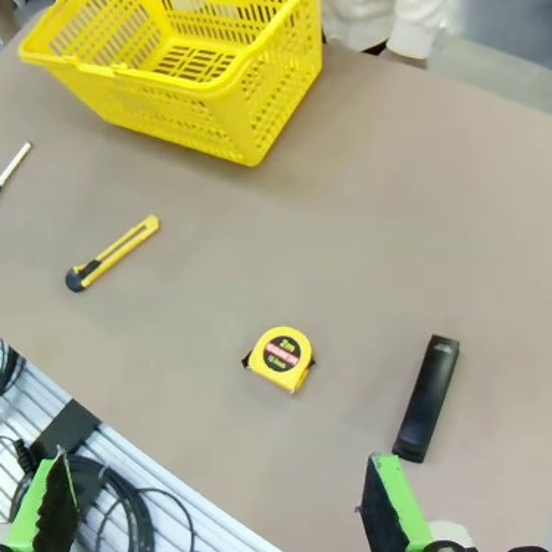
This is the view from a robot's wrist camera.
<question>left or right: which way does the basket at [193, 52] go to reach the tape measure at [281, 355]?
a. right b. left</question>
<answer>a</answer>
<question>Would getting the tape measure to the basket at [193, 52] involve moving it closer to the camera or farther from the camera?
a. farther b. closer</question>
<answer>a</answer>
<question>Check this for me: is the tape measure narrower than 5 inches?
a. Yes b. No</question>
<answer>a</answer>
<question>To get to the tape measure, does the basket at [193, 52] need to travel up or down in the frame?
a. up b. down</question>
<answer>b</answer>
